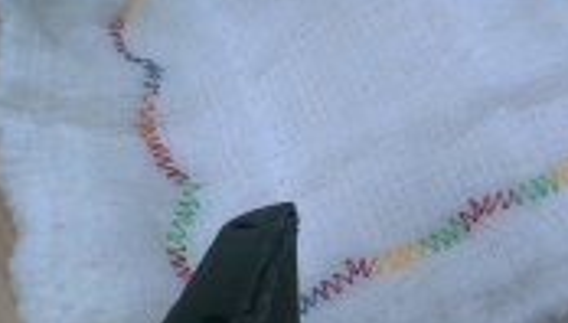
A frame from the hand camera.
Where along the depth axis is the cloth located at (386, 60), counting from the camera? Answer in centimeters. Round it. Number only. 15
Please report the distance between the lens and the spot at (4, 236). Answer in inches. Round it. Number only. 7
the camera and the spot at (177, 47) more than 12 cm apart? yep
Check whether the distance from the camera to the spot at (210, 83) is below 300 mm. yep
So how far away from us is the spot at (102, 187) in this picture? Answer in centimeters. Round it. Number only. 14
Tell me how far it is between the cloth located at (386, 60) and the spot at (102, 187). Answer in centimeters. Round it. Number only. 6
